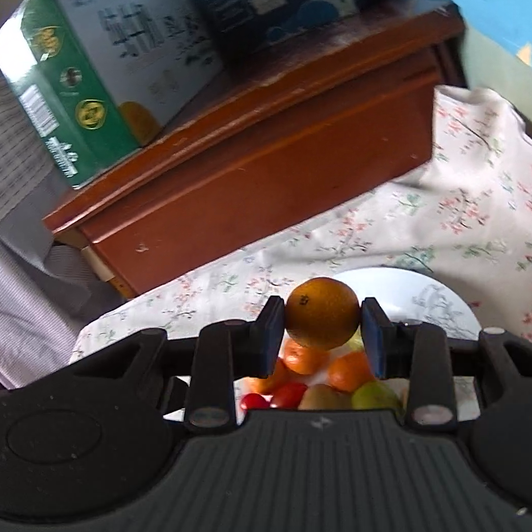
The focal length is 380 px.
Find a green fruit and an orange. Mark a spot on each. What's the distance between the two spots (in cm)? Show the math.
Green fruit: pixel (374, 394), depth ≈ 20.6 cm
Orange: pixel (320, 309), depth ≈ 13.7 cm
Gap across the image ≈ 7.8 cm
Depth gap = 20.6 − 13.7 = 6.9 cm
Distance = √(gap across the image² + depth gap²) = √(7.8² + 6.9²) = 10.4 cm
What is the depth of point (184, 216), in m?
0.388
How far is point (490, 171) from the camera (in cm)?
31.9
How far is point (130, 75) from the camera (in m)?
0.332
